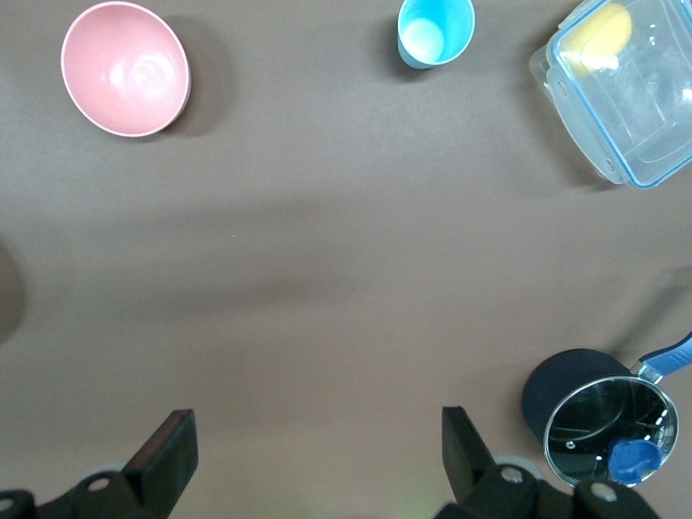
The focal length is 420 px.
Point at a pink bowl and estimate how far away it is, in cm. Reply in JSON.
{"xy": [123, 62], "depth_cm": 48.4}
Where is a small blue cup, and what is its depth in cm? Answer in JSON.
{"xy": [436, 27], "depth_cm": 48.3}
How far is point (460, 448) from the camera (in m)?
0.12
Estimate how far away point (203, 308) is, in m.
0.57
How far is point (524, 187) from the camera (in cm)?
53.6
